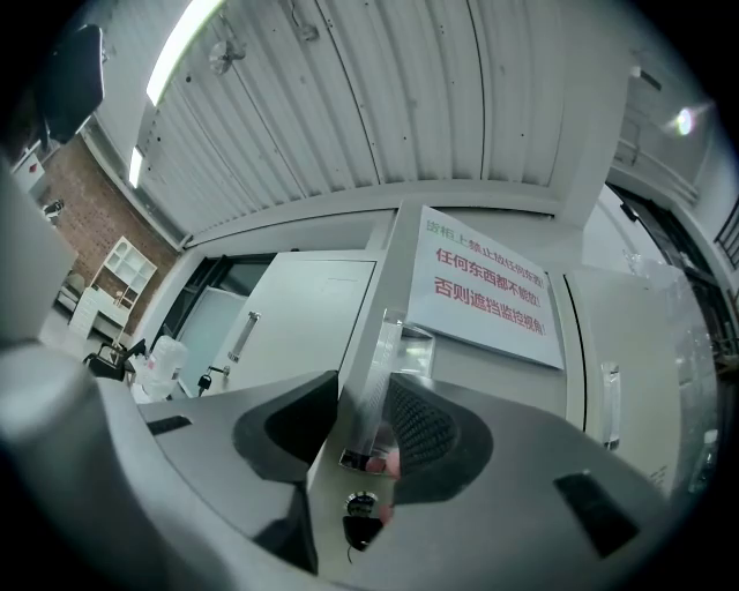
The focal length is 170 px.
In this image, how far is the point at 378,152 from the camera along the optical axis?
100.1cm

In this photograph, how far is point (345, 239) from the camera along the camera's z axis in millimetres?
1425

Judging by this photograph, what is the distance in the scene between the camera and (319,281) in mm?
325

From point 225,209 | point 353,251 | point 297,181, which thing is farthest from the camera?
point 225,209

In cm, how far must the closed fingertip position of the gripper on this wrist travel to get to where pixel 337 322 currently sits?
16.2

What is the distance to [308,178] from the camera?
130.2 centimetres

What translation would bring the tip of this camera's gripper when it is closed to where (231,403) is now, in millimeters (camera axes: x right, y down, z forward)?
(-49, -6, -53)

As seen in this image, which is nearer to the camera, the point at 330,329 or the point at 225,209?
the point at 330,329

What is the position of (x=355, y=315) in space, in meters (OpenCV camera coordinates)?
(-0.019, 0.038, 0.262)

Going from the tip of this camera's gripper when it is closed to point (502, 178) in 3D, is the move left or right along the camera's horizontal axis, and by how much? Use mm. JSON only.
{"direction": "right", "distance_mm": 905}

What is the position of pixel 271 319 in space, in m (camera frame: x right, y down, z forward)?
(-0.182, 0.054, 0.305)

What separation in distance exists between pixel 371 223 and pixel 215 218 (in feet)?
8.75

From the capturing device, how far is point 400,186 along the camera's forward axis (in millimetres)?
1113

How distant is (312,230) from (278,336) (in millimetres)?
1361

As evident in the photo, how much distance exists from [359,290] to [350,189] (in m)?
1.31

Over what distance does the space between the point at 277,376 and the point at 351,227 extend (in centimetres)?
123.3

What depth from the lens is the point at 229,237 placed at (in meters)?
2.01

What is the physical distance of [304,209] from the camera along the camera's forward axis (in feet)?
4.61

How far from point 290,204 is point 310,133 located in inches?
29.08

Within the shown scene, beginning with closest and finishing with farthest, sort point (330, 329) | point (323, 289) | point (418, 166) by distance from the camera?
point (330, 329)
point (323, 289)
point (418, 166)

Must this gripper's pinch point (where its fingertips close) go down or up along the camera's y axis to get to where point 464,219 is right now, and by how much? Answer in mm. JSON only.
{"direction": "up", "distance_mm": 490}

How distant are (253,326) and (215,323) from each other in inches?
84.07

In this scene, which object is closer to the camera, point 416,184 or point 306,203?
point 416,184

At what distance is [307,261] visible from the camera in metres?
0.37

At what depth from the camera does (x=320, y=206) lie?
1324mm

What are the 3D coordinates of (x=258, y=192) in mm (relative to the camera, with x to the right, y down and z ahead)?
(-1165, -1051, 1529)

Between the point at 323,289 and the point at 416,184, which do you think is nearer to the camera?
the point at 323,289
